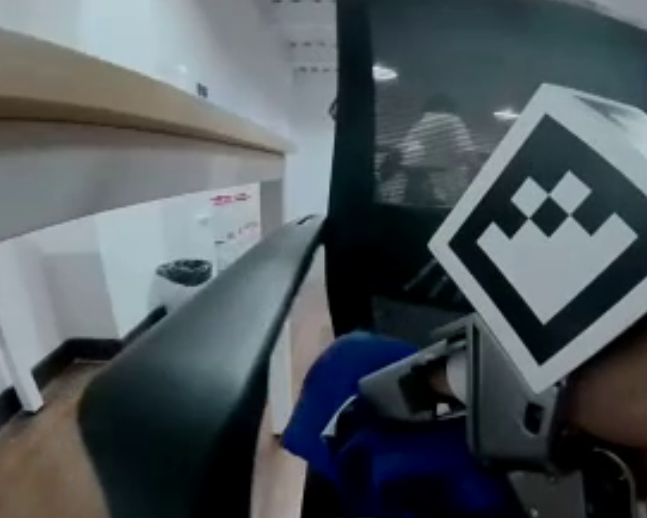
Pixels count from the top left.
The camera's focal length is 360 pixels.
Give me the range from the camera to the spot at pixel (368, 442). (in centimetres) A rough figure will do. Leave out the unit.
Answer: 18
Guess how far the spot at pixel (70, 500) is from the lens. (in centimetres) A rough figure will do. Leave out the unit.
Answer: 69
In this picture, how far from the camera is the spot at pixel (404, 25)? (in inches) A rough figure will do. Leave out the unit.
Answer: 17
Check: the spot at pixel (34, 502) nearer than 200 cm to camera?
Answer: Yes.
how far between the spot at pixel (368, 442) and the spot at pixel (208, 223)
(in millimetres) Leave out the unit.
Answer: 2280
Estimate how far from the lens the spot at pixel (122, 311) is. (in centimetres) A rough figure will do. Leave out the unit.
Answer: 137
